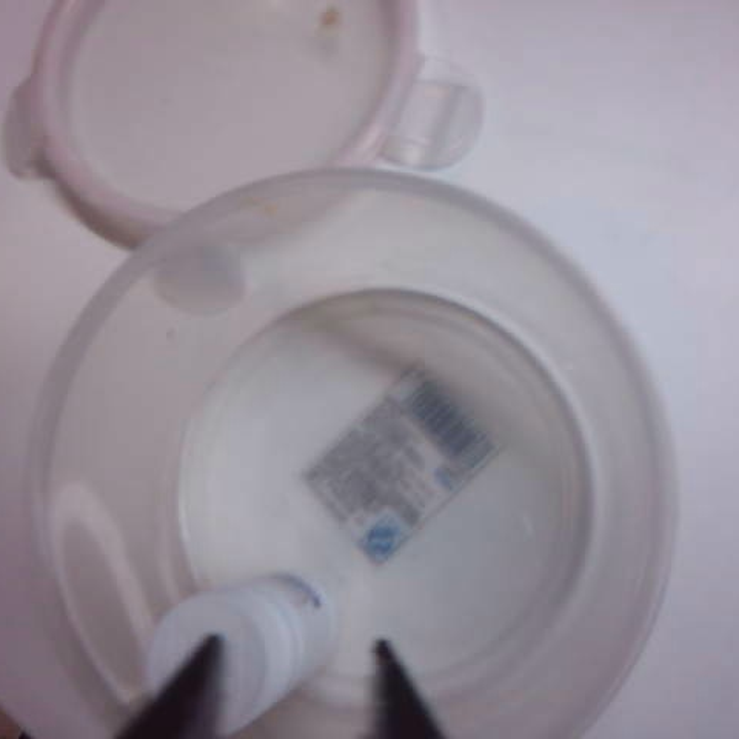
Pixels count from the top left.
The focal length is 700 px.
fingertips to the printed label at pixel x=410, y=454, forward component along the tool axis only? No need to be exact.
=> The fingertips would come level with the printed label at pixel x=410, y=454 after a forward move of 0.13 m.
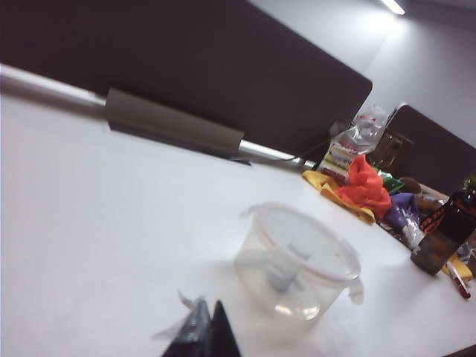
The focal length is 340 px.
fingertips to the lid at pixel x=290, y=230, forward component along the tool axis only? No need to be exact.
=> The fingertips would come level with the lid at pixel x=290, y=230 after a forward move of 0.34 m.
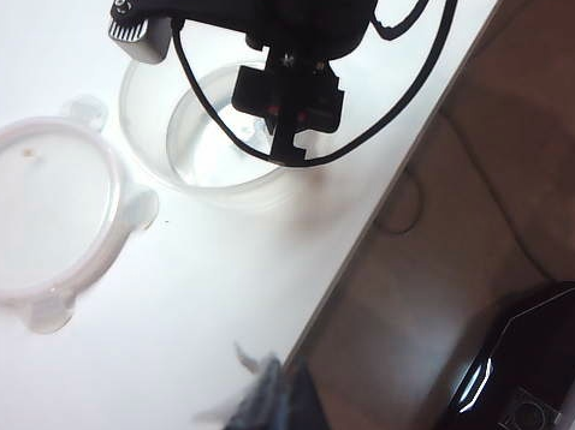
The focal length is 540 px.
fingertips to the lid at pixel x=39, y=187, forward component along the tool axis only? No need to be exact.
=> The fingertips would come level with the lid at pixel x=39, y=187 after a forward move of 0.33 m.
